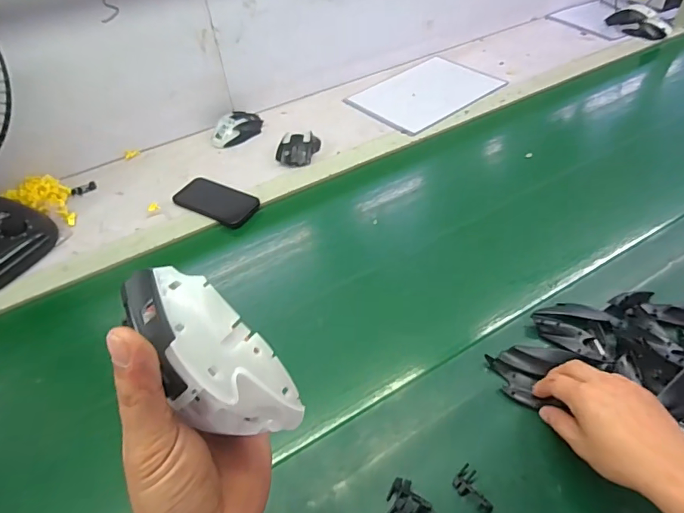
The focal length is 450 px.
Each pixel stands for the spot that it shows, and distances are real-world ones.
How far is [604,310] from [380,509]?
1.261 ft

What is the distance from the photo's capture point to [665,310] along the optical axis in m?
0.580

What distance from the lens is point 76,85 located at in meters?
0.760

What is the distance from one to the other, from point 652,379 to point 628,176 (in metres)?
0.427

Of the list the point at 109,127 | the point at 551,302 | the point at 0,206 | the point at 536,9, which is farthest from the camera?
the point at 536,9

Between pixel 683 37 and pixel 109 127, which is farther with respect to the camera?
pixel 683 37

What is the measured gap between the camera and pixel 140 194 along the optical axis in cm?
79.6

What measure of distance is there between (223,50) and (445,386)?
718mm

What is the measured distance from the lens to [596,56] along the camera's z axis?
1040 millimetres

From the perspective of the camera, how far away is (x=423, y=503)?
448mm

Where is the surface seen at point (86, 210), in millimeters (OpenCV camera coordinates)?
(-444, -80, 782)

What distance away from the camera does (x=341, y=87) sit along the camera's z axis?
1032 mm

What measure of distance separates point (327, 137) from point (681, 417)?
2.285ft

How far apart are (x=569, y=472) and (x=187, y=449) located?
422 mm

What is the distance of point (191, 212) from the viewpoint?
2.528 ft

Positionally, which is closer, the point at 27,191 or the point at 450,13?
the point at 27,191

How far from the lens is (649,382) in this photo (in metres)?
0.526

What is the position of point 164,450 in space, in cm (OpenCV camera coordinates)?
(-8.6, 9.4, 21.9)

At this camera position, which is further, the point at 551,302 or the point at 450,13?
the point at 450,13

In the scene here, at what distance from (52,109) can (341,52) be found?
58.2 centimetres

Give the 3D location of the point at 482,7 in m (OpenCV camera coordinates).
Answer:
(0.339, -0.603, 1.088)

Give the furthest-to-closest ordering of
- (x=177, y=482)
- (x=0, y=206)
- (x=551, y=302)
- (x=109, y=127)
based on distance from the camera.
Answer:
1. (x=109, y=127)
2. (x=0, y=206)
3. (x=551, y=302)
4. (x=177, y=482)

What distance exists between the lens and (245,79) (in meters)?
0.918
